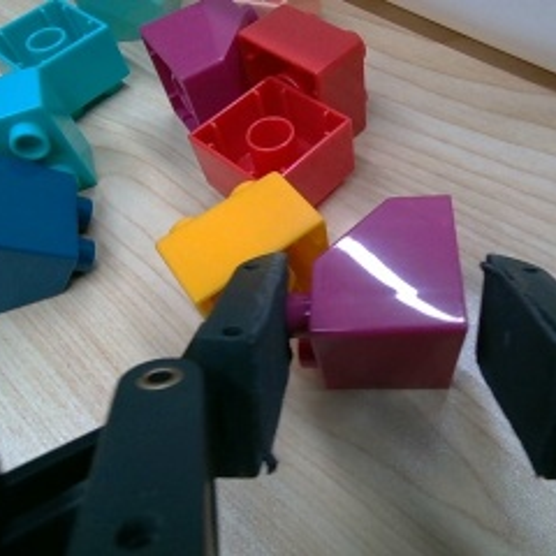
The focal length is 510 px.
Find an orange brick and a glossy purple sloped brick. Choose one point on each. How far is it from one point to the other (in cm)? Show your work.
Orange brick: at (239, 239), depth: about 9.6 cm
Glossy purple sloped brick: at (392, 293), depth: about 8.7 cm
Difference across the image: about 3.0 cm
Depth difference = 9.6 - 8.7 = 0.9 cm
Distance = sqrt(difference across the image^2 + depth difference^2) = sqrt(3.0^2 + 0.9^2) = 3.1 cm
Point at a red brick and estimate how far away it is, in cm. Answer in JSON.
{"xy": [276, 130], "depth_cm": 13.8}
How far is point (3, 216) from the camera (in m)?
0.12
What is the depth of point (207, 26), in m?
0.14
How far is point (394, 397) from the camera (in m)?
0.12
